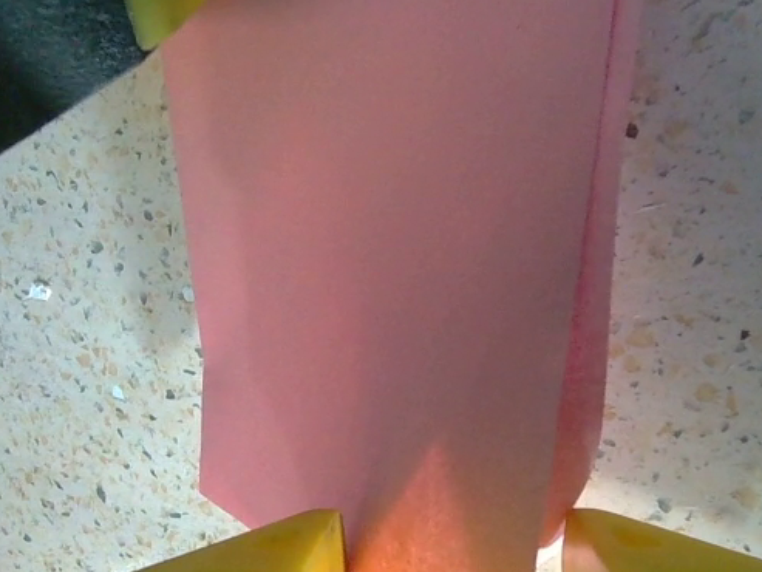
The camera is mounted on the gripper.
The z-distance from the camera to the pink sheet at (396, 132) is 10 cm.
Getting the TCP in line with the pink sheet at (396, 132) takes 1 cm to the left and 5 cm up.
